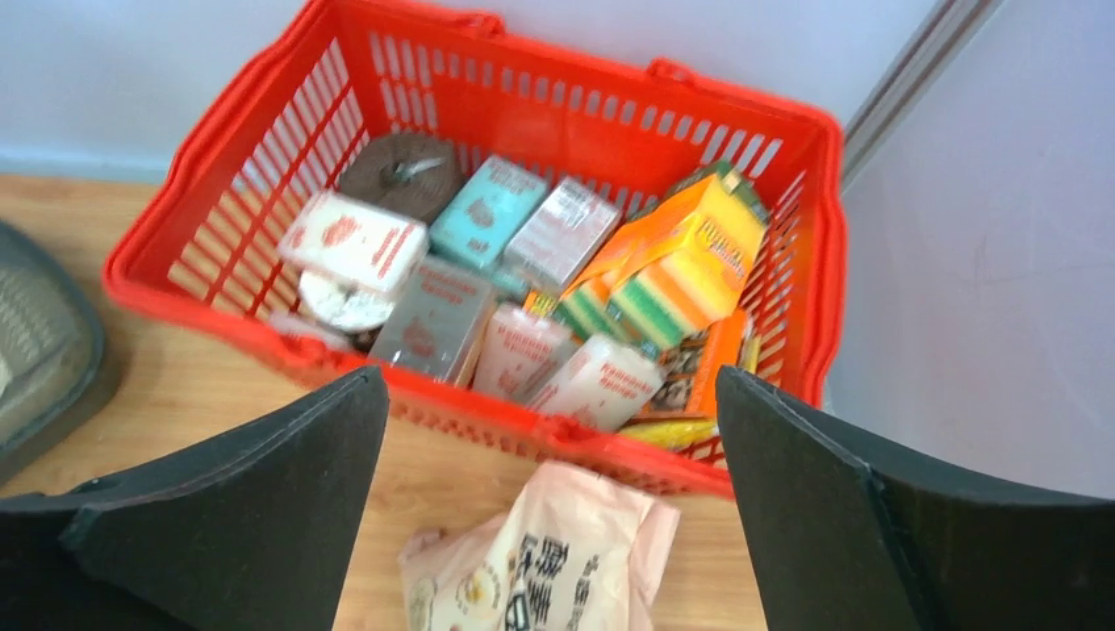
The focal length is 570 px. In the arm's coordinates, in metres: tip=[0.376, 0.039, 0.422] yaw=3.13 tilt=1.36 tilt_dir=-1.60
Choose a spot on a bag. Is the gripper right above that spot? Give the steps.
Bag: pixel (552, 560)
Where the gripper would land: (514, 518)
Error right in the image: about 0.025 m
Error up in the image: about -0.026 m
Image right, in the arm's axes = (cos(yaw), sin(yaw)) = (cos(3.13), sin(3.13)) = (-1.000, 0.012)
Image up, in the arm's axes = (-sin(yaw), cos(yaw)) = (-0.012, -1.000)
Move = error right * image right + error up * image up = 0.025 * (-1.000, 0.012) + (-0.026) * (-0.012, -1.000) = (-0.025, 0.026) m
Goal = tip + move = (0.376, 0.039) + (-0.025, 0.026) = (0.351, 0.065) m
Length of the move = sqrt((-0.025)^2 + 0.026^2) = 0.036 m
Lined up (within 0.02 m)? 0.036 >= 0.02, so no
